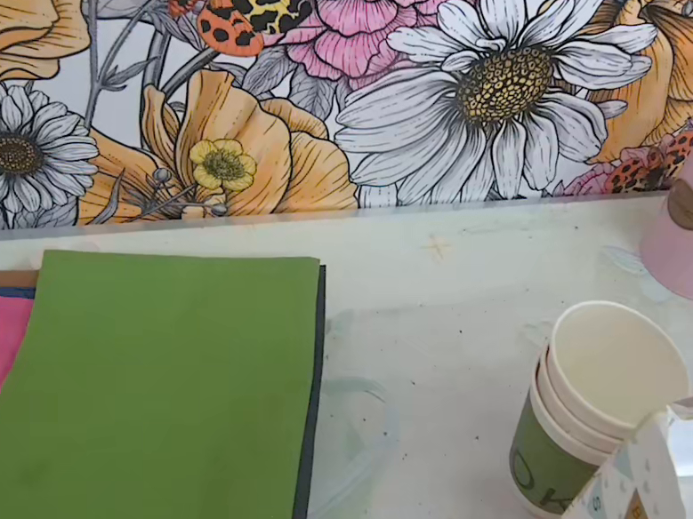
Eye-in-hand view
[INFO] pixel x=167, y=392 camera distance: 413 millimeters.
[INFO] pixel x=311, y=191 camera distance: 639 millimeters.
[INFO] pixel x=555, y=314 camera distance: 559 millimeters.
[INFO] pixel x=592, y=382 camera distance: 332 millimeters.
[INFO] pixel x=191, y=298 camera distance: 454 millimeters.
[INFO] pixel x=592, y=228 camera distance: 653 millimeters.
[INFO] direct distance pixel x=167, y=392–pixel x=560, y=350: 252 millimeters.
